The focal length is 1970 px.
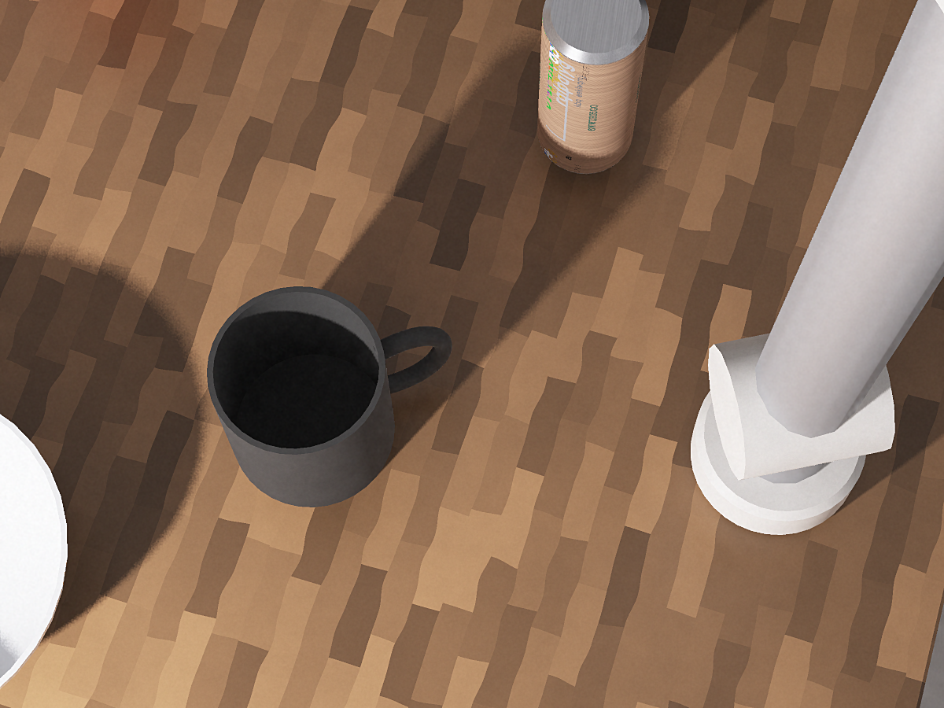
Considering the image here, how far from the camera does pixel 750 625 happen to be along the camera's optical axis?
1002 millimetres

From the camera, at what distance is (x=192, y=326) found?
1.061 metres

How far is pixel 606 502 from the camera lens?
1.025 m

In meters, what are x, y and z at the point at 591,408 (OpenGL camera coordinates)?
(0.064, -0.029, -1.042)

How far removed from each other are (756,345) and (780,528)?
0.122 metres

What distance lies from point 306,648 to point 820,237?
39.0cm

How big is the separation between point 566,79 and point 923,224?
0.358 m

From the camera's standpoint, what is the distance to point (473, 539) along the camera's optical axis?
3.342 feet

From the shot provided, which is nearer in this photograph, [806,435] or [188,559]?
[806,435]

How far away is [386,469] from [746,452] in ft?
0.687

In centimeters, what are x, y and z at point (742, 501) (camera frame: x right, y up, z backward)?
(13.6, -7.4, -98.9)

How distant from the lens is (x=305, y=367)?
1048mm

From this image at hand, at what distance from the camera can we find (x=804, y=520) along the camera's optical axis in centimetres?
99.1

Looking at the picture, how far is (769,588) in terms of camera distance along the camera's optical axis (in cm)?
100.8

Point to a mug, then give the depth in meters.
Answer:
(311, 392), 1.043 meters

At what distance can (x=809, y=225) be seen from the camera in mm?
1077

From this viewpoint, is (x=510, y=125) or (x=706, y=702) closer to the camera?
(x=706, y=702)

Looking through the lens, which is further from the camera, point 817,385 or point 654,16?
point 654,16
